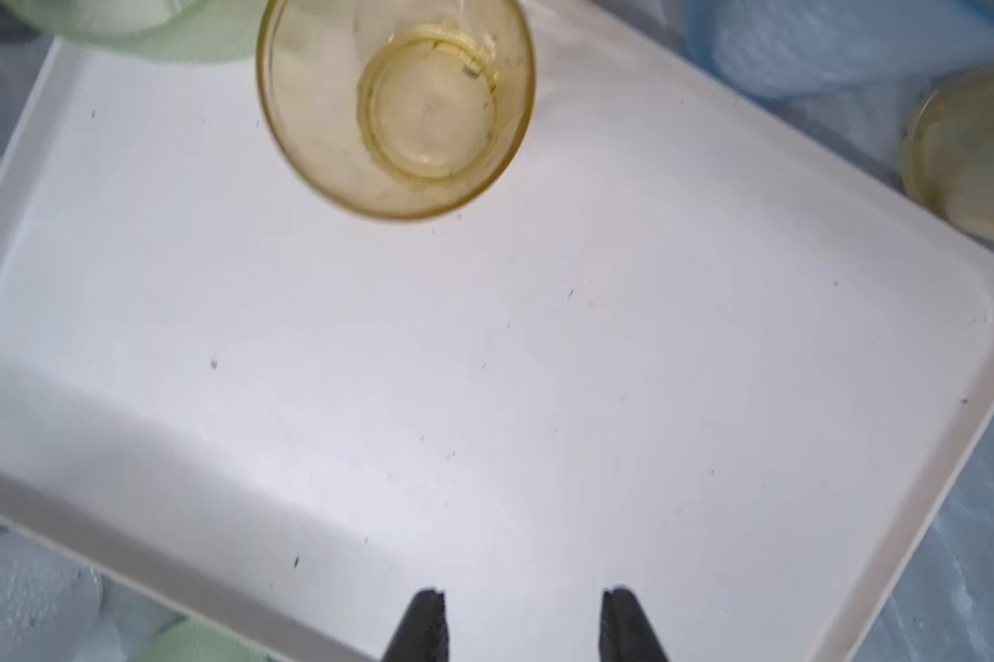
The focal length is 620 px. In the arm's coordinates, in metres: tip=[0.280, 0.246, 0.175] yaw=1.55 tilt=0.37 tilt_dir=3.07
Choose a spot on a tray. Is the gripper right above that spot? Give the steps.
Tray: pixel (533, 404)
Where the gripper would land: (519, 361)
Error right in the picture ≈ 0.006 m
Error up in the picture ≈ -0.017 m
Picture right, in the arm's axes = (cos(yaw), sin(yaw)) = (cos(1.55), sin(1.55)) = (0.021, 1.000)
Picture up, in the arm's axes = (-sin(yaw), cos(yaw)) = (-1.000, 0.021)
Move = error right × picture right + error up × picture up = 0.006 × (0.021, 1.000) + (-0.017) × (-1.000, 0.021) = (0.017, 0.006) m
Goal = tip + move = (0.280, 0.246) + (0.017, 0.006) = (0.297, 0.252) m
Distance to move = √(0.017² + 0.006²) = 0.018 m
Lined up (within 0.02 m)? 0.018 < 0.02, so yes
